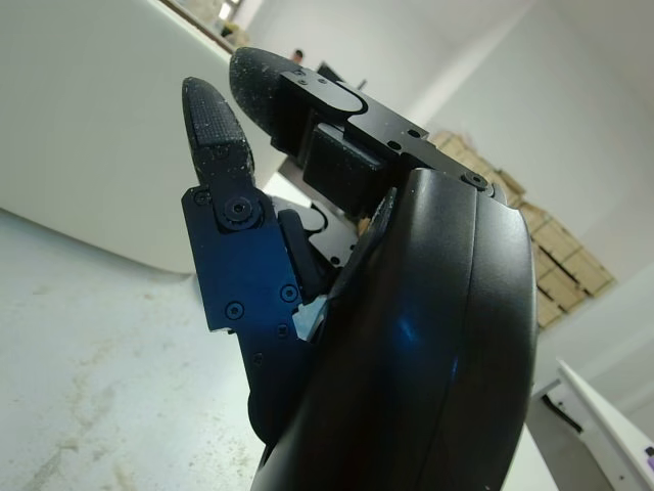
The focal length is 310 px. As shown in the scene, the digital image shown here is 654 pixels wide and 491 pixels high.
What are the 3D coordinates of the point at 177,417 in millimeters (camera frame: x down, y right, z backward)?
(108, -84, -185)

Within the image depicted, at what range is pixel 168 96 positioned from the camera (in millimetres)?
194

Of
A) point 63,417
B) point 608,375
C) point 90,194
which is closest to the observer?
point 63,417

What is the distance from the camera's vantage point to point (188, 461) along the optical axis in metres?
0.172

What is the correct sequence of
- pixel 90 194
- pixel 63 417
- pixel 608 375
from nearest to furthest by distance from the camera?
1. pixel 63 417
2. pixel 90 194
3. pixel 608 375

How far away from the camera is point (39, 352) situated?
0.166 metres

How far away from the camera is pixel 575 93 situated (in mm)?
2761

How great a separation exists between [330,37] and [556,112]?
2352 mm

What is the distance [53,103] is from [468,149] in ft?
10.647

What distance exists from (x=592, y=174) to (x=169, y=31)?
3.714 m

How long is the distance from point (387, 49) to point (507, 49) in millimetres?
1129

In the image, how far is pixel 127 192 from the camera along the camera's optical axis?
0.227m

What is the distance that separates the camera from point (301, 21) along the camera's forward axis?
3.325 m

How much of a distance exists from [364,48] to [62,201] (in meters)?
3.727

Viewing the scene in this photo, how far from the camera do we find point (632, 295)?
2454mm

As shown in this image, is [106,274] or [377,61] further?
[377,61]

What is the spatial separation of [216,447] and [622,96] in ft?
13.231

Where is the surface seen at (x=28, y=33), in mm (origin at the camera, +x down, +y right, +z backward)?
(-112, -156, -158)

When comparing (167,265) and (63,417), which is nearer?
(63,417)

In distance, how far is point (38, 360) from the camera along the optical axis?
0.162 m

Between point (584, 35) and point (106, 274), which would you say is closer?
point (106, 274)

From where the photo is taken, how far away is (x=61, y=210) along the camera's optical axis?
0.224 meters

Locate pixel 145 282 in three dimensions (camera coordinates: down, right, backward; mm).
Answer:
(34, -136, -244)
